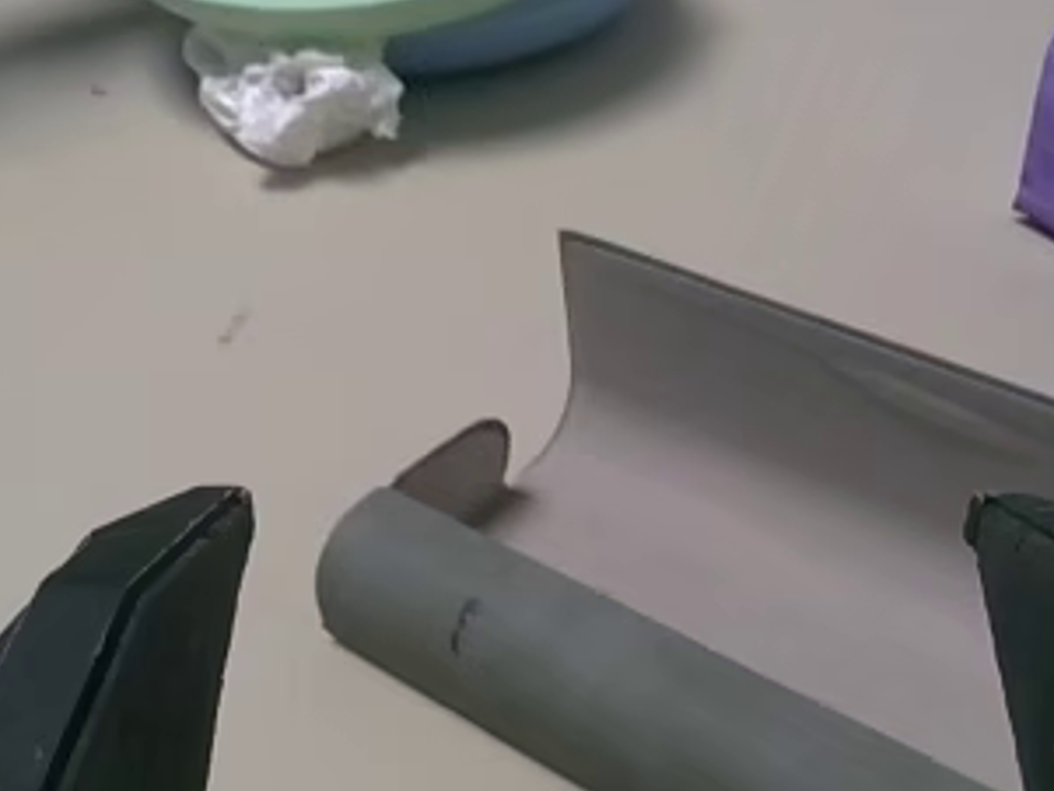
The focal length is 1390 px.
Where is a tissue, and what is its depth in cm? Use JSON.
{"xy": [309, 103], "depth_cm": 40.5}
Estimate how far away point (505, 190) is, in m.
0.409
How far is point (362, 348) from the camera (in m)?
0.346
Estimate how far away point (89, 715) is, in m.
0.090
